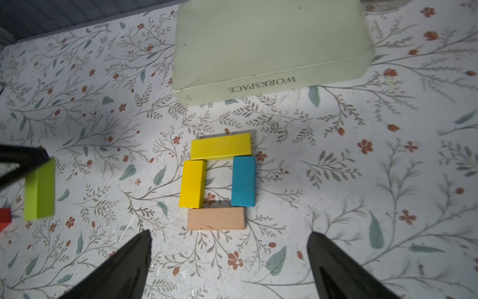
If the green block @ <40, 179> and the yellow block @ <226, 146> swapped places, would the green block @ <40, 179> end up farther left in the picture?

No

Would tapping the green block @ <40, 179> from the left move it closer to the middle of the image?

Yes

